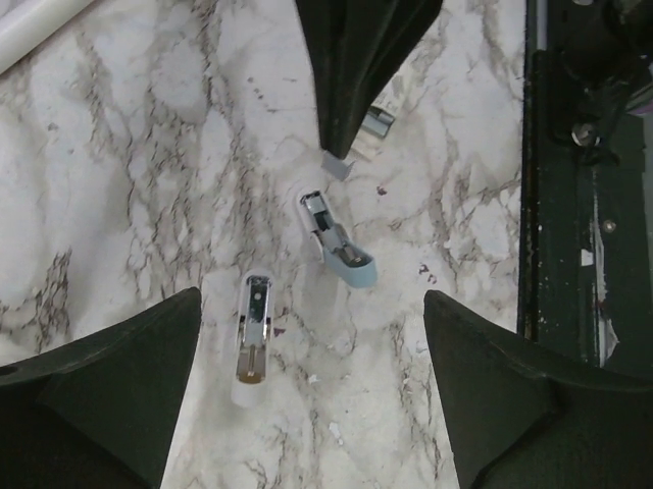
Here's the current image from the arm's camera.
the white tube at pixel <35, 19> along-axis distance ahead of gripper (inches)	11
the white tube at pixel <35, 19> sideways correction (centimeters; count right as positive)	-23
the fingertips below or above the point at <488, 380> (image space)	above
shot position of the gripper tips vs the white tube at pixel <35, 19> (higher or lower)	lower
